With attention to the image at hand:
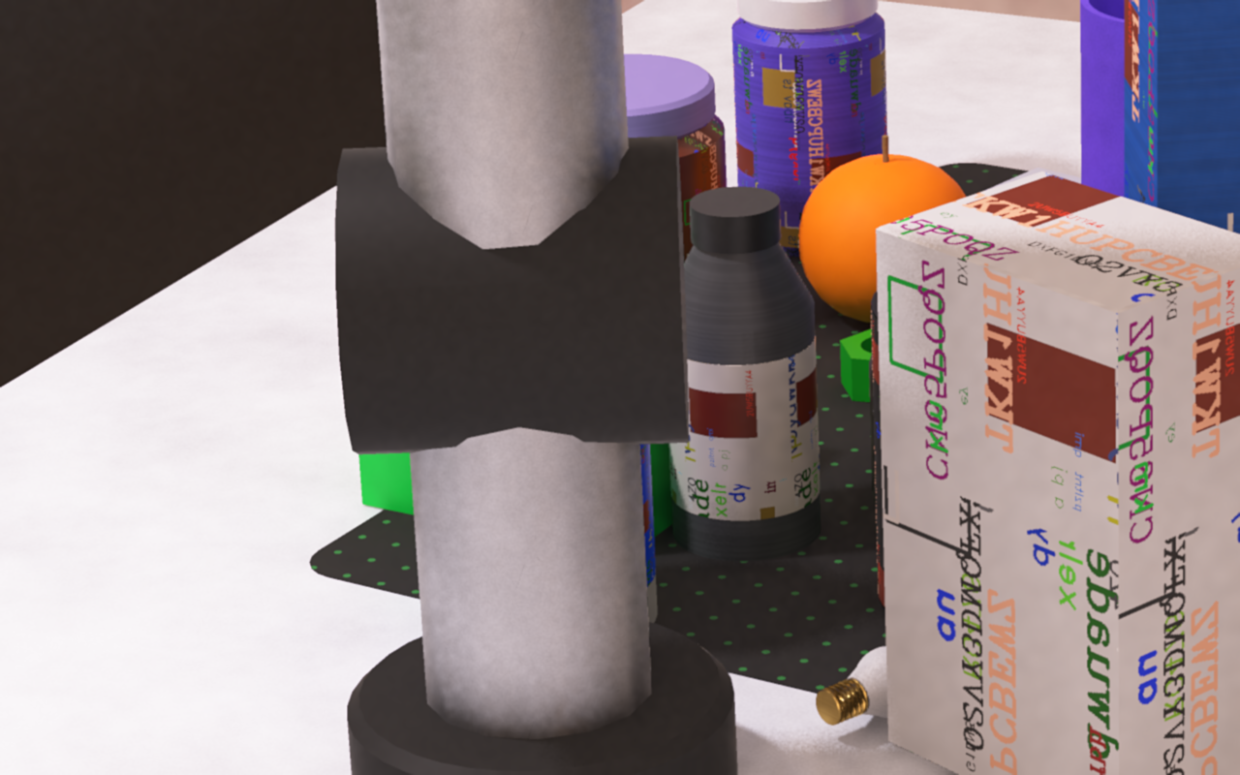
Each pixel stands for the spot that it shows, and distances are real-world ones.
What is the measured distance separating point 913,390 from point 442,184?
0.161 meters

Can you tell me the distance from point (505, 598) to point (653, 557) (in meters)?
0.166

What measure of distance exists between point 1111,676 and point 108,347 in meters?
0.557

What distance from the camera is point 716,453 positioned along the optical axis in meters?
1.415

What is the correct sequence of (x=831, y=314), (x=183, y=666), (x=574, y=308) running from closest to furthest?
(x=574, y=308) < (x=183, y=666) < (x=831, y=314)

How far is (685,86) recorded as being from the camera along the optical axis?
5.212 ft

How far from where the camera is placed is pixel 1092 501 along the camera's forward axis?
1.195 meters

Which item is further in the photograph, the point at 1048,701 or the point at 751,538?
the point at 751,538

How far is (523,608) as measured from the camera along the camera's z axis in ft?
4.005

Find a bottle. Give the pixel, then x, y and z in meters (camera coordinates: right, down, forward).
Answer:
[746, 387], at (0.042, 0.000, 1.404)

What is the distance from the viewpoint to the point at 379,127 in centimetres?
209.3

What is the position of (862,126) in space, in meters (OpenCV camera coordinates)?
(0.096, -0.103, 1.677)

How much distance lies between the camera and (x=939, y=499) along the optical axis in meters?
1.247

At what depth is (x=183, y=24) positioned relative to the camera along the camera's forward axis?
6.318 ft

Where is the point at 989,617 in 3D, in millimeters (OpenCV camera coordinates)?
(108, 67, 1244)

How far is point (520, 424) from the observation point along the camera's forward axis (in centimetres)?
119.8

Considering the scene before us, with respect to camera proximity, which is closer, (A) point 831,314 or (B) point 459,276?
(B) point 459,276

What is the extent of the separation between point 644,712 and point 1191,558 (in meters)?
0.167
